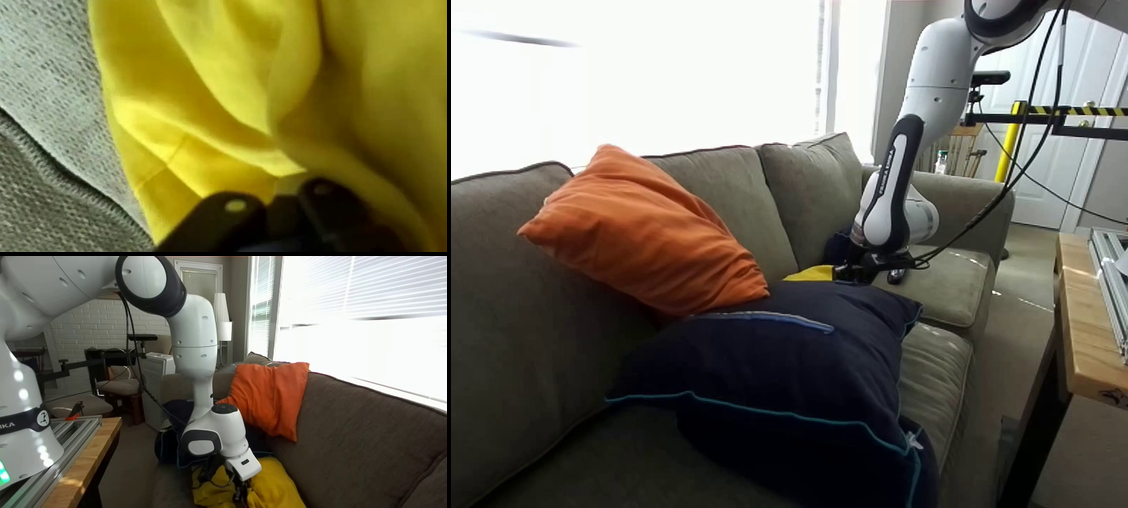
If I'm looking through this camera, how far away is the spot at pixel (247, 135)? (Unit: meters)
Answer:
Approximately 0.155 metres
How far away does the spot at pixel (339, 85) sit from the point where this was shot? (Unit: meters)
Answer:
Approximately 0.129 metres
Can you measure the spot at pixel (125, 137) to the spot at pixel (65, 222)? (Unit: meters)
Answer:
Approximately 0.159 metres
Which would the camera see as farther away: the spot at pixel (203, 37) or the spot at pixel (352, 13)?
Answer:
The spot at pixel (203, 37)
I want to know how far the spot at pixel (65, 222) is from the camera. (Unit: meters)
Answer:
Approximately 0.324 metres
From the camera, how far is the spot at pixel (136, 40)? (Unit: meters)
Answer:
Approximately 0.168 metres
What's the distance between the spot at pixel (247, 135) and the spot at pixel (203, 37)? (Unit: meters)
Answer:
Approximately 0.028 metres
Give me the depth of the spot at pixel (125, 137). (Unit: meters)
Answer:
Approximately 0.181 metres
